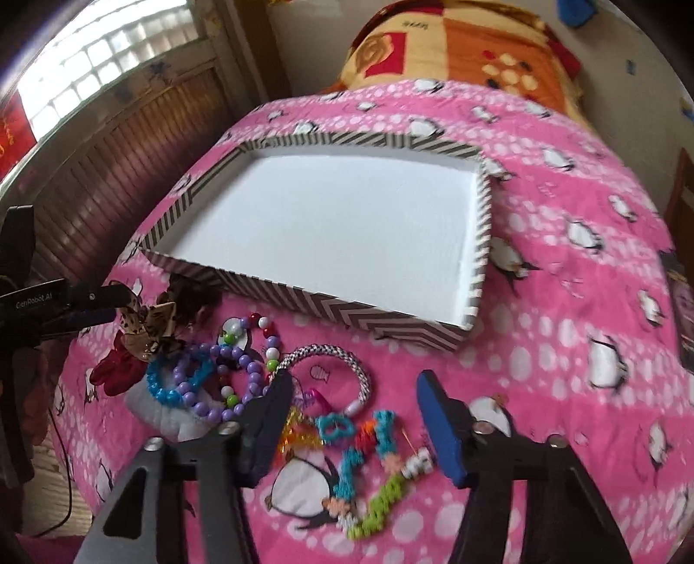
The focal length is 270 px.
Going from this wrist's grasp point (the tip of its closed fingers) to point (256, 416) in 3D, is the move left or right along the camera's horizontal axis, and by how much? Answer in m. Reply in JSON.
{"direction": "left", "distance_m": 0.032}

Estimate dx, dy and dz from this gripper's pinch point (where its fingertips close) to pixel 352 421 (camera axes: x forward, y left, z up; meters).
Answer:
(0.024, -0.001, -0.033)

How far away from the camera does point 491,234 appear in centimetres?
20.8

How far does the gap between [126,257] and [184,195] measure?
15.2 centimetres

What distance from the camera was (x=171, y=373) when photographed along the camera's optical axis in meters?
0.16

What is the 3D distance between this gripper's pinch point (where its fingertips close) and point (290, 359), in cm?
5.0

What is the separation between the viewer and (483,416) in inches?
5.51

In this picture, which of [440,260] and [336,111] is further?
[336,111]

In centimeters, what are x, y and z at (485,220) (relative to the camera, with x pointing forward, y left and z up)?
(16.9, -9.9, 6.3)

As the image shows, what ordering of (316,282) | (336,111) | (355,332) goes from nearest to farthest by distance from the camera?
(355,332)
(316,282)
(336,111)

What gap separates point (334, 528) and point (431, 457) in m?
0.07

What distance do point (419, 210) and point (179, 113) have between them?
616mm

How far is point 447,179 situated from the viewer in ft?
0.83

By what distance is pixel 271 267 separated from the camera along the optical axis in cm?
22.4

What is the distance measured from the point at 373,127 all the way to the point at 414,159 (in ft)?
0.35

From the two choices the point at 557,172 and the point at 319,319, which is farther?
the point at 557,172

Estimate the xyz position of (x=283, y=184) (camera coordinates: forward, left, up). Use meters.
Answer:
(0.289, 0.078, 0.147)

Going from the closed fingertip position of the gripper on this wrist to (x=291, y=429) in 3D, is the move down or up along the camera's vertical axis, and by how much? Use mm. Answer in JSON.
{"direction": "down", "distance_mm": 38}

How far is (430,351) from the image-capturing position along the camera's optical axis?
167 mm

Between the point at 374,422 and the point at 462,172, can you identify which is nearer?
the point at 374,422

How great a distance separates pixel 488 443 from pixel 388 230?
192mm

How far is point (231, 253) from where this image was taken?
24.2 centimetres

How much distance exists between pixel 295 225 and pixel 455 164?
192 mm

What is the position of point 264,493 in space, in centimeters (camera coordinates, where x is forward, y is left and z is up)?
(13.6, 5.4, -11.9)

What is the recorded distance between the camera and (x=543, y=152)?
245 mm

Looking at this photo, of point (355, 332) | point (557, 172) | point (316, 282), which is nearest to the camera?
point (355, 332)

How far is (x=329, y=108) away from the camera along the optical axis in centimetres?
38.2
